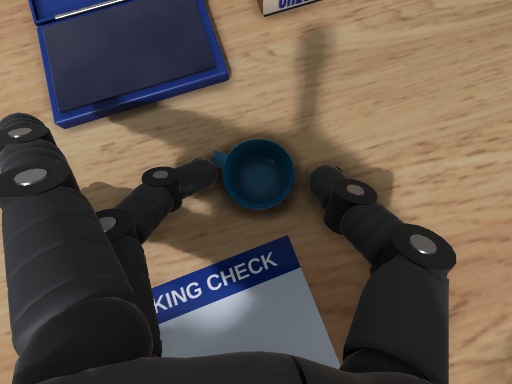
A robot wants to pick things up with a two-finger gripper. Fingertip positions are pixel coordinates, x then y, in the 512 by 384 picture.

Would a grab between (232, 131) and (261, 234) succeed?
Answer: Yes

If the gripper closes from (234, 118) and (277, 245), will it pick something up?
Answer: Yes

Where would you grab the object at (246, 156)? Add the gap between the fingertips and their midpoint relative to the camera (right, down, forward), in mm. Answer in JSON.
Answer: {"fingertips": [[197, 180], [311, 176]], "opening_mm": 67, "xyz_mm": [-1, -8, 148]}

